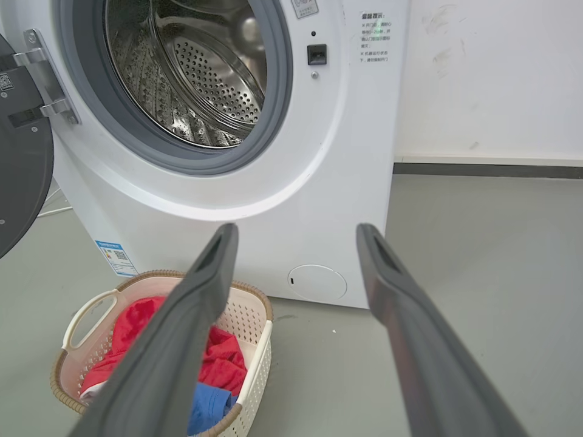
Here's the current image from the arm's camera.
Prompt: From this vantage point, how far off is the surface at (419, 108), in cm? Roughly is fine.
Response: 89 cm

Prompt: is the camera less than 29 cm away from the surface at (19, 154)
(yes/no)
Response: no

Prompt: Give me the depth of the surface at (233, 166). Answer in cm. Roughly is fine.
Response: 47 cm

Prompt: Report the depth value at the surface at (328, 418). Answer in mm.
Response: 477 mm

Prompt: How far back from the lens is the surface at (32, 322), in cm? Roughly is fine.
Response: 69 cm

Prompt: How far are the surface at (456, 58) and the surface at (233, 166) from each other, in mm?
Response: 721 mm

